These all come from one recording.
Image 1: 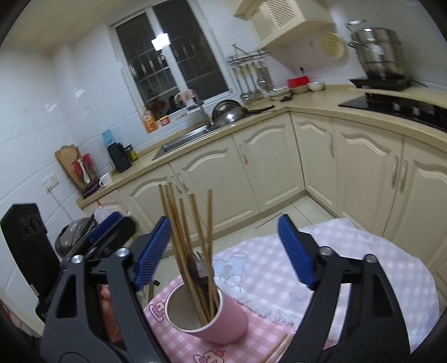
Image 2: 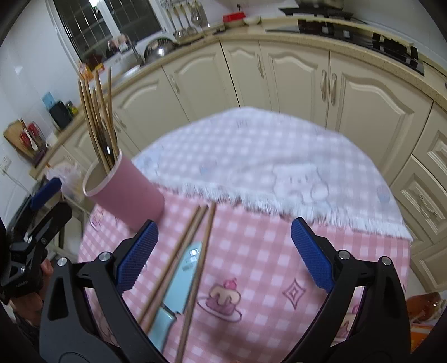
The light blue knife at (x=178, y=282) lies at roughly 175 mm from the camera.
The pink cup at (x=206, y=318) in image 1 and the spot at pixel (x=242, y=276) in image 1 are 123 mm apart.
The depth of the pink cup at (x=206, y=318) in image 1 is 173 mm.
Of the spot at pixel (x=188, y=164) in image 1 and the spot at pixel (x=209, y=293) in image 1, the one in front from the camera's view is the spot at pixel (x=209, y=293) in image 1.
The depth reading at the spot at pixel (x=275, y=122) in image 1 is 1087 mm.
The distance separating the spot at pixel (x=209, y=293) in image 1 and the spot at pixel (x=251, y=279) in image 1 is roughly 127 mm.
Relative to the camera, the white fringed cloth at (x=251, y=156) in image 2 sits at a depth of 269 mm.
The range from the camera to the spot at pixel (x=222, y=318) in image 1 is 144 mm.
